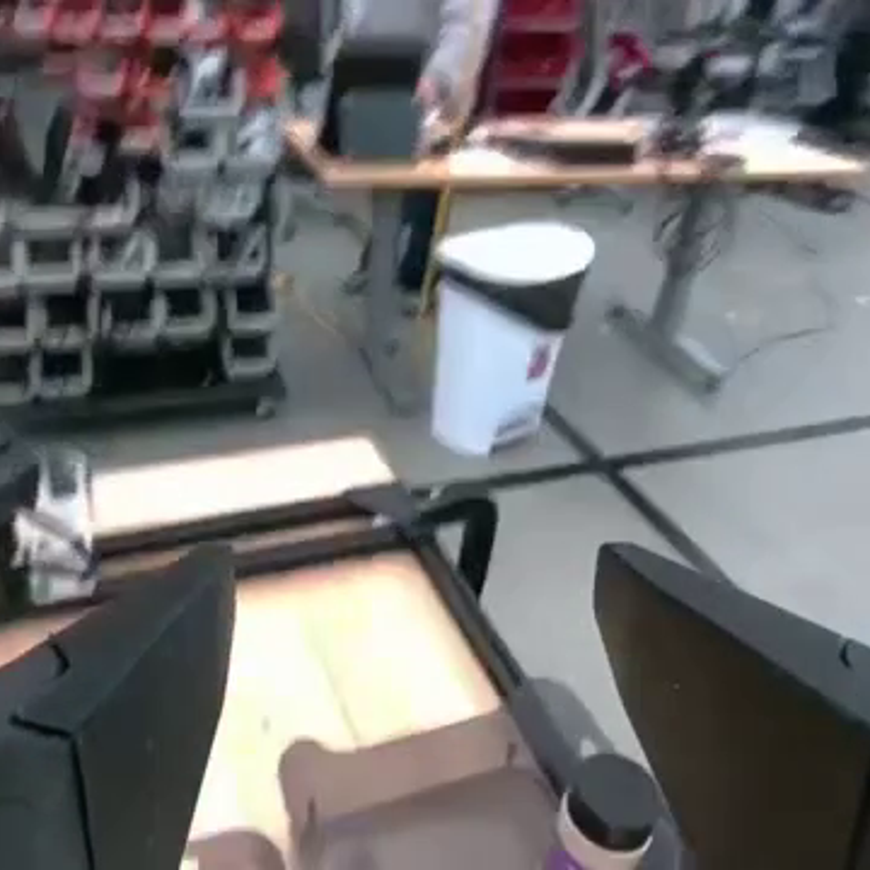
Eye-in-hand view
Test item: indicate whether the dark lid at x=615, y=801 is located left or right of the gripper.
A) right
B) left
A
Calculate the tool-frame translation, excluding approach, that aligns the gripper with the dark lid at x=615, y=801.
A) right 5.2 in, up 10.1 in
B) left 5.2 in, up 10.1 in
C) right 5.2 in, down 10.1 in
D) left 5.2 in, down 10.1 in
C
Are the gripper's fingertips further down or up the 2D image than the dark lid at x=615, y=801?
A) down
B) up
B
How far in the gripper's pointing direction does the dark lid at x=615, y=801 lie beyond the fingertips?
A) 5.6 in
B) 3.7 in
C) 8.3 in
C
